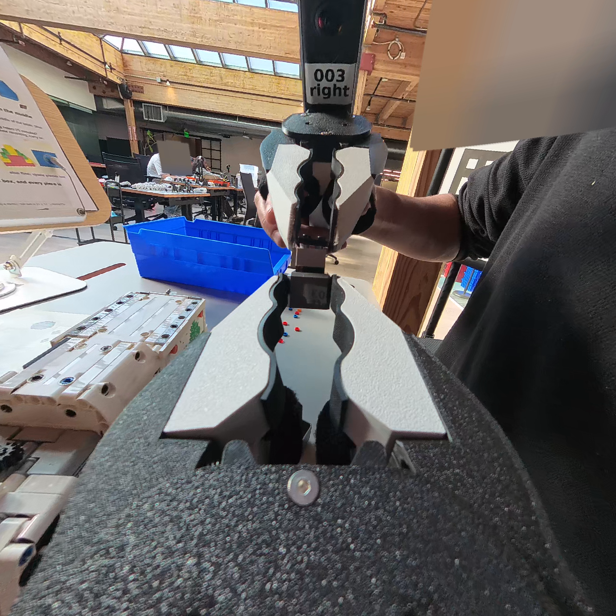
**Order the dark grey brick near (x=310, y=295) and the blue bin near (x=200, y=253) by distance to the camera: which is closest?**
dark grey brick

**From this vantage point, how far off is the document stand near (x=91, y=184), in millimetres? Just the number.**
446

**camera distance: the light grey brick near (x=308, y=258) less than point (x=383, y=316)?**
no

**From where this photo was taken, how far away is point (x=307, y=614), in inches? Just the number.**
1.4

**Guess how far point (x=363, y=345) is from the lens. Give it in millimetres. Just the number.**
90

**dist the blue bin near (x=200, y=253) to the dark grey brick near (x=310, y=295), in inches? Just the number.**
16.6

